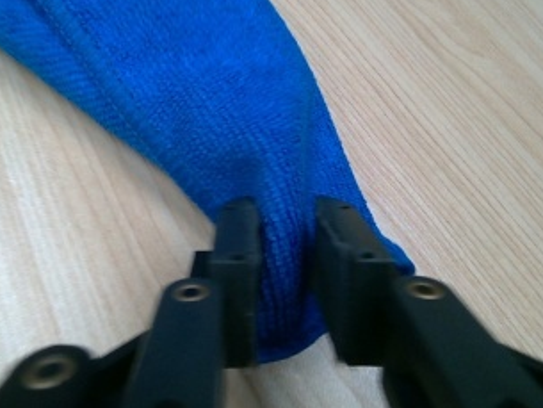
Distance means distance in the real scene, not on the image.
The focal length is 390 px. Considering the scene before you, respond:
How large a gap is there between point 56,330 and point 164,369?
2.47 inches

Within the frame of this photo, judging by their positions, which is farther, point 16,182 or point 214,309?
point 16,182

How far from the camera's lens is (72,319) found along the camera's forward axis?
98 mm

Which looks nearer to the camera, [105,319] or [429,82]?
[105,319]

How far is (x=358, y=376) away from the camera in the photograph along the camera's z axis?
0.357ft

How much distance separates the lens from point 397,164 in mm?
143

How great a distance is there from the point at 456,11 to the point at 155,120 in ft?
0.540

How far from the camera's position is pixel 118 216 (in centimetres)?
11.2

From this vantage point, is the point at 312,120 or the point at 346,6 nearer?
the point at 312,120

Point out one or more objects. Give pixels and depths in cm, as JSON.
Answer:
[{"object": "cloth", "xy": [203, 95], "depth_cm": 11.4}]

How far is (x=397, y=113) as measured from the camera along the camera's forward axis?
0.505 ft

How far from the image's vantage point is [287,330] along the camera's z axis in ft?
0.285

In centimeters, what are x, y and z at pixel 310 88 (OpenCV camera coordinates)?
(1.3, -3.9, 13.1)

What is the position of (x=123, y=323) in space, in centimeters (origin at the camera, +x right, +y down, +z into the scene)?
(-3.9, 3.2, 10.1)

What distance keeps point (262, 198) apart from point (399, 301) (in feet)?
0.137

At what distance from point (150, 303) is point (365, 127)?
0.323 feet

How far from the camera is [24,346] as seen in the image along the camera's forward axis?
93 millimetres

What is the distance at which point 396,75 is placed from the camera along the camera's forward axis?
0.162 metres
